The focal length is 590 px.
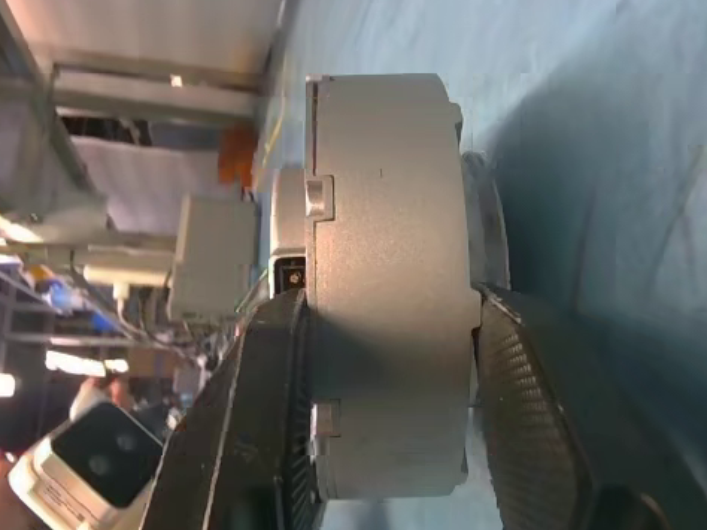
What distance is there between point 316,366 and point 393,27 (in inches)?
8.62

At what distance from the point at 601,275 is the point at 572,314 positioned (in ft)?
0.037

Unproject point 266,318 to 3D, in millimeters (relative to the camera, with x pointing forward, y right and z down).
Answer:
(83, -12, 8)

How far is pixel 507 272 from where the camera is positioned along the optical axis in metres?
0.108

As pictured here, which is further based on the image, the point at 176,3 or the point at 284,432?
the point at 176,3

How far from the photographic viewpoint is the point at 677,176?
0.319 feet

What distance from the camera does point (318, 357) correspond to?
92 millimetres

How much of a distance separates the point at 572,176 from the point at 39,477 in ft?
0.700

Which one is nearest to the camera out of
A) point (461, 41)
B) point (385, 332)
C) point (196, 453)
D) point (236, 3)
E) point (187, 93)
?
point (196, 453)

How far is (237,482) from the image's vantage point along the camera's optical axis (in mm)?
61

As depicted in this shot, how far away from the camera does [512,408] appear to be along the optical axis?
0.262 ft

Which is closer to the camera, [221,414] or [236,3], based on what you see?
[221,414]

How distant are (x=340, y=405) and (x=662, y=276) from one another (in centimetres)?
5.6

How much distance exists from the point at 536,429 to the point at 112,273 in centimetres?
102.9

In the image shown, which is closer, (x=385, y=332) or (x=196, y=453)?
(x=196, y=453)

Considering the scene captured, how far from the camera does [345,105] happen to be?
0.351 feet

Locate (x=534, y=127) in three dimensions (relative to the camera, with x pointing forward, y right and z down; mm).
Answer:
(141, 43, -32)

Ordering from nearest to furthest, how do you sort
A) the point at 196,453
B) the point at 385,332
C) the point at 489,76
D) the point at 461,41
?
the point at 196,453
the point at 385,332
the point at 489,76
the point at 461,41

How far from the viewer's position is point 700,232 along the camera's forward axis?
0.093 metres

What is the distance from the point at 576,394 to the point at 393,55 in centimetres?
22.8

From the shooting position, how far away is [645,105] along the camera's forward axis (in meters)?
0.105

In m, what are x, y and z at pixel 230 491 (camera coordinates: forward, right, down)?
(0.061, -0.013, 0.023)

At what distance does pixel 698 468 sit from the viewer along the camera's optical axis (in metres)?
0.090
